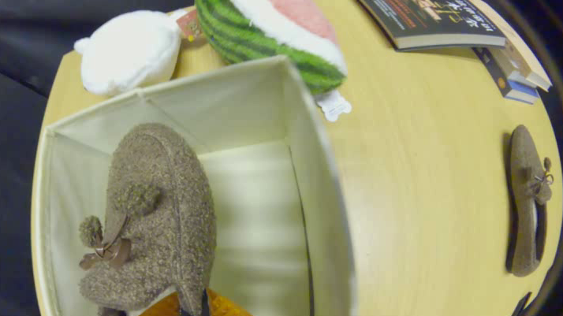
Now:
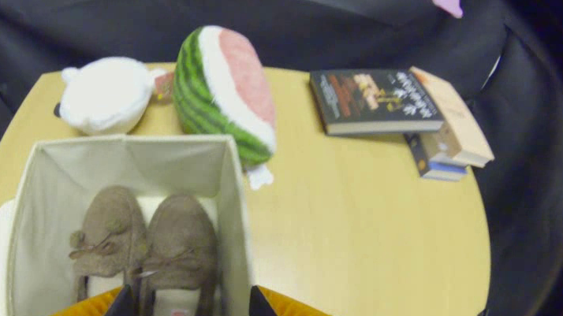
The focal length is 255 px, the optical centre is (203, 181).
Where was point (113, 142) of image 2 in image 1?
[129, 100]
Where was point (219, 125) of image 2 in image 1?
[268, 50]
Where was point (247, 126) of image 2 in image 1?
[304, 46]
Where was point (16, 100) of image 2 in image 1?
[48, 88]
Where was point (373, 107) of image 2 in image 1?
[436, 18]
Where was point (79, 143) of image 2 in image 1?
[90, 114]
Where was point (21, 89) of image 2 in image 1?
[50, 75]
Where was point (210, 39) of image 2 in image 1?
out of view
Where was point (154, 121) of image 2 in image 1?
[193, 66]
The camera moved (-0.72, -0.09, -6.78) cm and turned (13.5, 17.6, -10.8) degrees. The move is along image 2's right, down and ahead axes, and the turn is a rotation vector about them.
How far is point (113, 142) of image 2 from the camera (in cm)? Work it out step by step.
In image 1: (129, 100)
Lens distortion: too large to triangulate
Depth by eye ≈ 22.1 cm
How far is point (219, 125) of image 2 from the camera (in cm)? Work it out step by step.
In image 1: (268, 50)
Lens distortion: too large to triangulate
Depth by eye ≈ 32.0 cm
